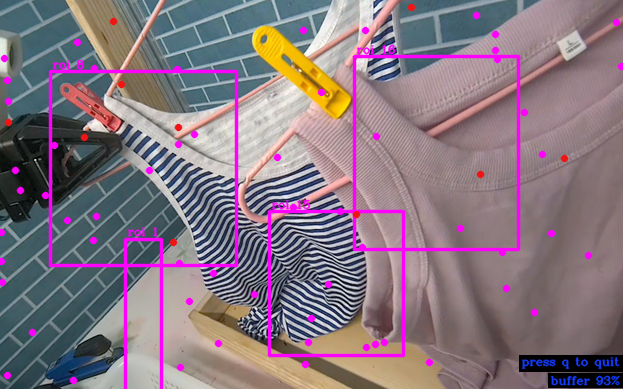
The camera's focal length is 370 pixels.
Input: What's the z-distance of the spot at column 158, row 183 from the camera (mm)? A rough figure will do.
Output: It's roughly 375 mm from the lens.
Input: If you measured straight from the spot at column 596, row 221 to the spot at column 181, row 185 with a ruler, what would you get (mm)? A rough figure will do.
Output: Roughly 344 mm in a straight line.
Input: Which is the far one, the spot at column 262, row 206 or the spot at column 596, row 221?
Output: The spot at column 262, row 206 is deeper.
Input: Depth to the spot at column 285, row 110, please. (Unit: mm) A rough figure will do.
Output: 351 mm from the camera.
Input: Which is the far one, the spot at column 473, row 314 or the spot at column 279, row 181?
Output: The spot at column 279, row 181 is the farther one.
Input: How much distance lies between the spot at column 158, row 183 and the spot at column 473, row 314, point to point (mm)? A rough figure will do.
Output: 311 mm or so.
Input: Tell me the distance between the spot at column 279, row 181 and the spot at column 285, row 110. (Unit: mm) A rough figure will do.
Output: Best guess: 66 mm.
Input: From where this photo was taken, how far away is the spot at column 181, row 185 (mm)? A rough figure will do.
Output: Depth: 371 mm.
